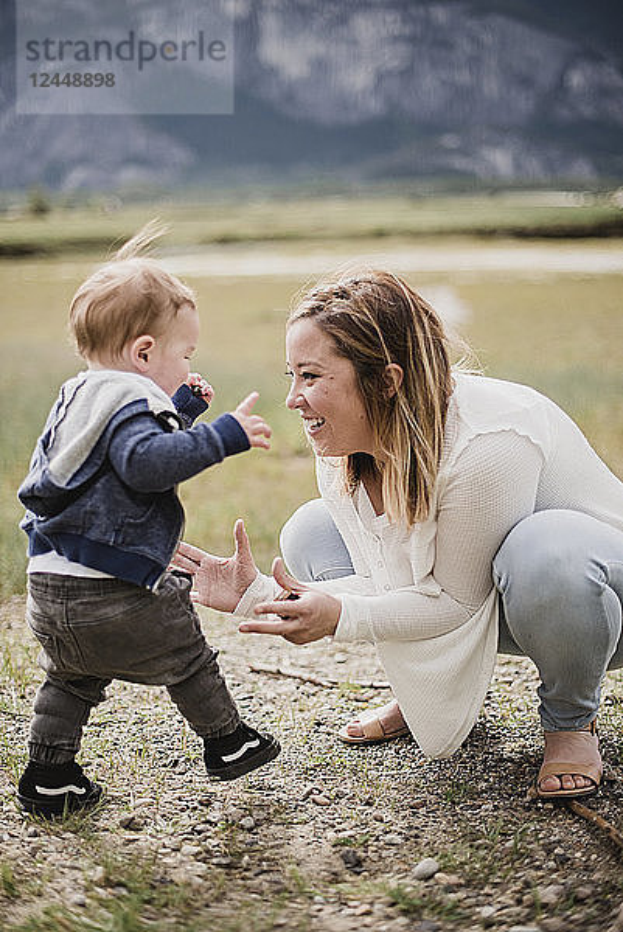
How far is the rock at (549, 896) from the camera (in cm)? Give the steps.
Edges: (536, 894), (562, 894)
Actual span ≈ 3.5 cm
Span in pixels = 562 − 536 = 26 px
Focal length ≈ 1120 px
Depth = focal length × actual span ÷ span in pixels = 1120 × 3.5 ÷ 26 = 150.8 cm
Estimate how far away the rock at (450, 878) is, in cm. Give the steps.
Edges: (434, 877), (464, 882)
Actual span ≈ 4.1 cm
Span in pixels = √((464 − 434)² + (882 − 877)²) = 30 px
Depth = focal length × actual span ÷ span in pixels = 1120 × 4.1 ÷ 30 = 153.1 cm
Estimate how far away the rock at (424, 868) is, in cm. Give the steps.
Edges: (435, 859), (415, 879)
Actual span ≈ 3.8 cm
Span in pixels = √((435 − 415)² + (879 − 859)²) = 28 px
Depth = focal length × actual span ÷ span in pixels = 1120 × 3.8 ÷ 28 = 152.0 cm
